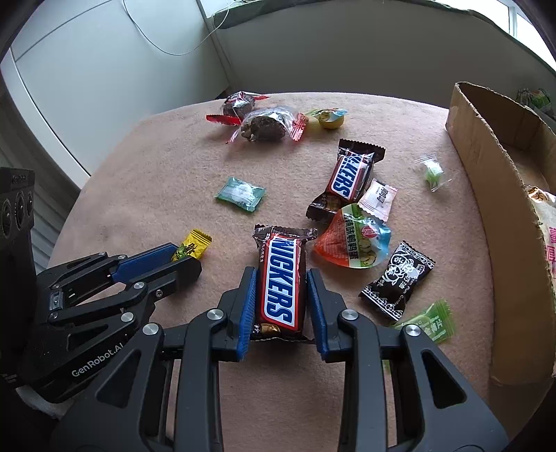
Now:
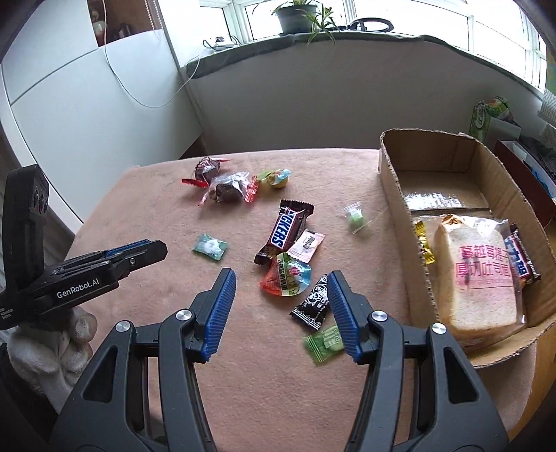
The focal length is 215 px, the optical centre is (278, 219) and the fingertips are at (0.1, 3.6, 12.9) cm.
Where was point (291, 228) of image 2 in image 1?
[358, 173]
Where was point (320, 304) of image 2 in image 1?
[403, 283]
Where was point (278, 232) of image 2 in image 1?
[341, 176]
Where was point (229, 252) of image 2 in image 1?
[267, 201]
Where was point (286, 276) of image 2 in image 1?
[357, 239]
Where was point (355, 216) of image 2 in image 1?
[434, 170]
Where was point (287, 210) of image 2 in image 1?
[349, 152]
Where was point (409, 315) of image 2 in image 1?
[495, 305]
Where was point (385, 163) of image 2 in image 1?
[468, 114]
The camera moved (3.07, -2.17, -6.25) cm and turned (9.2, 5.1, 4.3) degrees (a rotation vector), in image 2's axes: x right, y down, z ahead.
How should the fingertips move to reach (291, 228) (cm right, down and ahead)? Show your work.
Match in image 1: (358, 173)
Lens distortion: too large to triangulate
Depth by eye ≈ 21.5 cm
Right of the camera = (x − centre x) × depth / focal length = (291 − 278) × 21.5 / 215 = 1.3 cm
Down from the camera = (y − centre y) × depth / focal length = (228 − 219) × 21.5 / 215 = 0.9 cm
From the fingertips = (right, down, depth) − fingertips = (1.3, 0.9, 21.5) − (0.1, 3.6, 12.9) = (1.2, -2.7, 8.6) cm
Between the fingers? no
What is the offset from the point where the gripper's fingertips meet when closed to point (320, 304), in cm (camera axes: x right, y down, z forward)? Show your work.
Match in image 1: (403, 283)
Lens distortion: too large to triangulate
Depth by eye ≈ 16.5 cm
Right of the camera ≈ 3.4 cm
Down from the camera ≈ 6.9 cm
From the fingertips = (right, down, depth) − fingertips = (3.4, 6.9, 16.5) − (0.1, 3.6, 12.9) = (3.3, 3.3, 3.6) cm
Between the fingers? no
